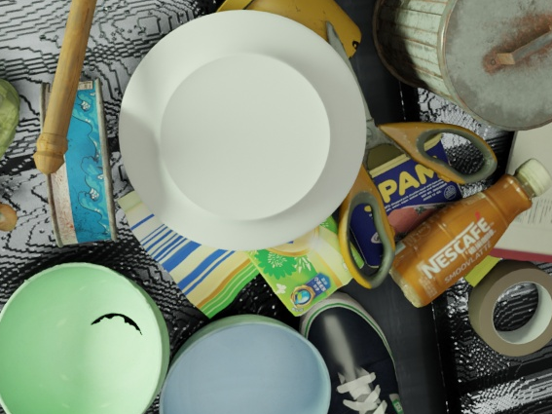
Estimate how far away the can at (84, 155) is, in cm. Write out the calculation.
Opposite edges: (79, 82), (94, 242)
True size ≈ 12.7 cm
Size in the image = √((94 - 79)² + (242 - 82)²) = 161 px
Focal length ≈ 890 px
Distance = focal length · true size / size in the image = 890 · 12.7 / 161 = 70.2 cm
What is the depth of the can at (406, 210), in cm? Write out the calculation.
Opposite edges: (350, 236), (448, 155)
True size ≈ 11.8 cm
Size in the image = √((448 - 350)² + (236 - 155)²) = 127 px
Distance = focal length · true size / size in the image = 890 · 11.8 / 127 = 82.7 cm
